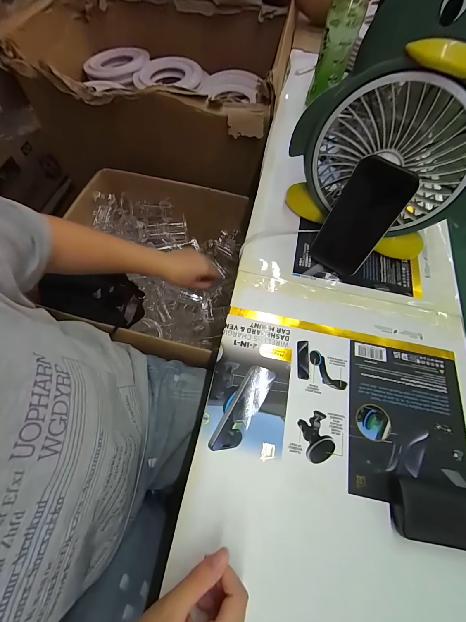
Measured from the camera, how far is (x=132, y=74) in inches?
31.92

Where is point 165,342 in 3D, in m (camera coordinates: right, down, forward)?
(-0.122, 0.057, 0.493)

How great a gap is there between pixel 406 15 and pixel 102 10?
0.969m

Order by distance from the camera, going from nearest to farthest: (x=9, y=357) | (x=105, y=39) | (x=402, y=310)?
1. (x=9, y=357)
2. (x=402, y=310)
3. (x=105, y=39)

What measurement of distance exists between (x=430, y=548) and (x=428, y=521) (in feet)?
0.085

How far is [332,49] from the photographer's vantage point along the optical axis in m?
0.517

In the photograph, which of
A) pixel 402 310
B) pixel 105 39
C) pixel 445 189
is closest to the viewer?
pixel 445 189

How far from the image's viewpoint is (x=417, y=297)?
0.418 meters

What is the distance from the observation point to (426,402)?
34.9cm

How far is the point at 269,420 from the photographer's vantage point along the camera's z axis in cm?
32.9

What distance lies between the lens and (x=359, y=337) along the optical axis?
1.257 feet

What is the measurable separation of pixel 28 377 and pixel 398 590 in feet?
1.273

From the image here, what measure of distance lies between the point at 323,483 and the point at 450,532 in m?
0.128

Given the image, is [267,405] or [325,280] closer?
[267,405]

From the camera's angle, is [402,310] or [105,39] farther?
[105,39]

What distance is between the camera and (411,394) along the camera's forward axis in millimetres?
351

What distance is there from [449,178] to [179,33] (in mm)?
965

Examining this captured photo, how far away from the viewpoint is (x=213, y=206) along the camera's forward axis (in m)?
0.724

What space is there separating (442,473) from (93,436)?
37.6cm

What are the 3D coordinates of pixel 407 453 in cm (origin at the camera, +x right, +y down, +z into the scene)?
(20.4, 16.7, 32.1)

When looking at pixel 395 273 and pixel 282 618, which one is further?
pixel 395 273

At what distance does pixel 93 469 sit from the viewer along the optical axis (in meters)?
0.238

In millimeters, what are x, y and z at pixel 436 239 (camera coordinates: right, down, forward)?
(340, -119, 465)
